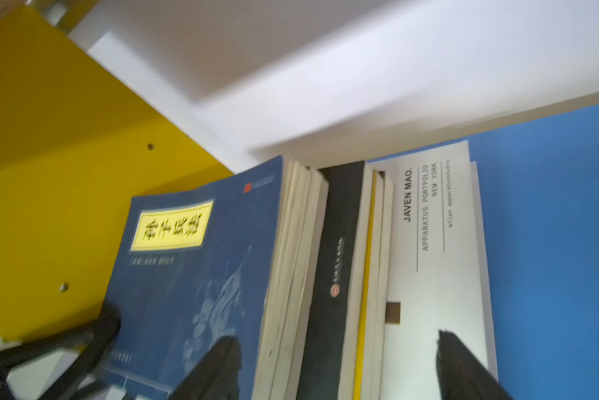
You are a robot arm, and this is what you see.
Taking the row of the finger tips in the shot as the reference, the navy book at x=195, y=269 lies above it.
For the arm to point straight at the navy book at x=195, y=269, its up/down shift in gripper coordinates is 0.057 metres down.
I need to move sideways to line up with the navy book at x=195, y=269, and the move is 0.090 metres left.
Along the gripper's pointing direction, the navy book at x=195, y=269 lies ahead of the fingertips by 0.093 metres.
